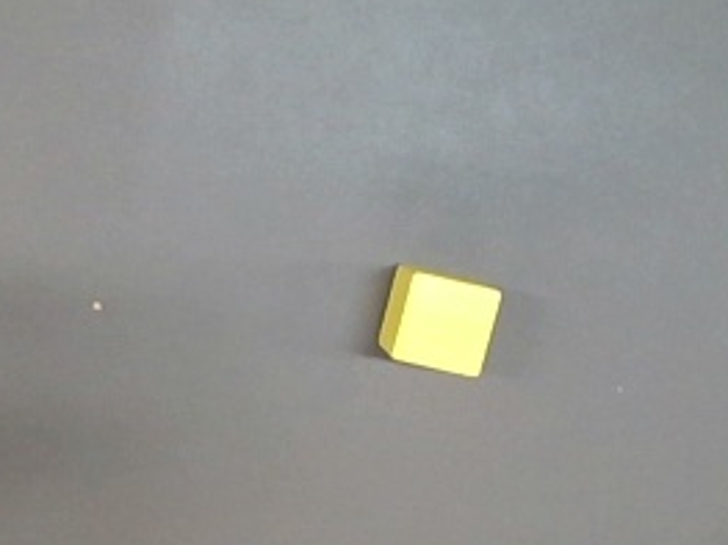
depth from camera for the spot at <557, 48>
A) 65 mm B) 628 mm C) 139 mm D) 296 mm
B
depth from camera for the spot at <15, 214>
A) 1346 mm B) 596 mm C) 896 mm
B
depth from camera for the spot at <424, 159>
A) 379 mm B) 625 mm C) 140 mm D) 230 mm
B
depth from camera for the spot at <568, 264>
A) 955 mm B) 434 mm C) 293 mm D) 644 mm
D
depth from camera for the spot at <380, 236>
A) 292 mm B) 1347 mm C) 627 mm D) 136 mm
C
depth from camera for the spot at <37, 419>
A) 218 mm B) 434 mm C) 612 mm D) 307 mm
C
